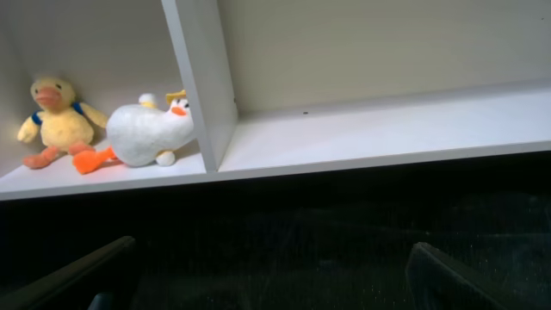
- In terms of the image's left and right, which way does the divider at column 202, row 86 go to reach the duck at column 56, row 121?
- Left.
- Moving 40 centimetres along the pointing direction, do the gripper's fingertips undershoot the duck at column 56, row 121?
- No.
